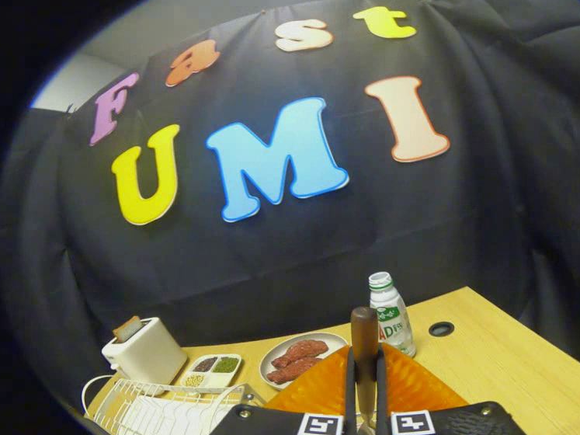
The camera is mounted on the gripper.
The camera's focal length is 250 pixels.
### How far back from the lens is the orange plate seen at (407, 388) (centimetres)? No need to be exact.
7 centimetres

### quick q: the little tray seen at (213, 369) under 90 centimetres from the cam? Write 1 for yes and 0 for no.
1

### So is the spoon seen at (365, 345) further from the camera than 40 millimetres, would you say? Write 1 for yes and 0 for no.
1

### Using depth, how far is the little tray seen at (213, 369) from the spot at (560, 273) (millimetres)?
956 millimetres

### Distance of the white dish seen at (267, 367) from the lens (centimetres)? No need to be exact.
46 centimetres

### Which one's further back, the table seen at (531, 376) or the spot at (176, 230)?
the spot at (176, 230)

